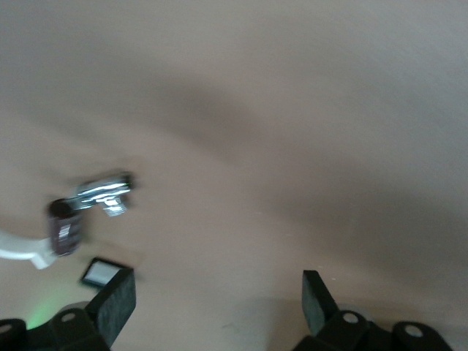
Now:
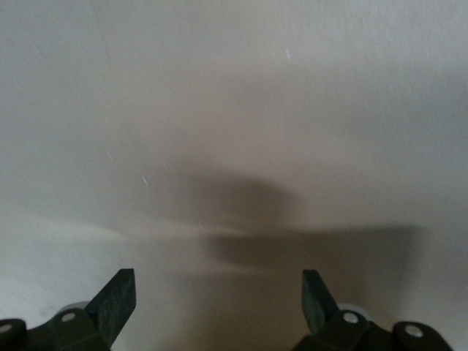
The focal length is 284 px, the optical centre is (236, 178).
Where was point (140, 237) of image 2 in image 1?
hidden
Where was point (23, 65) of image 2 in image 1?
[302, 231]
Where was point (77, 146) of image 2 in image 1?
[307, 263]
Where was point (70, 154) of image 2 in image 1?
[301, 265]
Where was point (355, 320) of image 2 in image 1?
on the gripper
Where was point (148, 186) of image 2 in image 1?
[335, 282]
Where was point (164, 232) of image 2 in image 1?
hidden
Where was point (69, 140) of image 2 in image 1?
[304, 260]
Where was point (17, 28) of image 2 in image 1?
[310, 220]
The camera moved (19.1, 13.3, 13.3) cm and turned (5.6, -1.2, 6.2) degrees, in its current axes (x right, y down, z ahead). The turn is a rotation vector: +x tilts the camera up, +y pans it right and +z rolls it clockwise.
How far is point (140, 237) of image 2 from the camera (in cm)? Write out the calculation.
In image 1: hidden, so can't triangulate
Depth ~ 19.9 cm
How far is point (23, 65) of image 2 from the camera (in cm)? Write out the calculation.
In image 1: (302, 231)
Lens distortion: small
Without the rotation = (302, 231) rotated by (-5.6, 1.2, -6.2) degrees = (317, 253)
Shift in x = 317 - 23 = 294 px
Pixels from centre = 317 - 236 = 81 px
Depth = (focal length * move right - pixels from centre * move ahead) / shift = (284 * 19.1 - 81 * 13.3) / 294 = (5424.4 - 1077.3) / 294 = 4347.1 / 294 = 14.8 cm
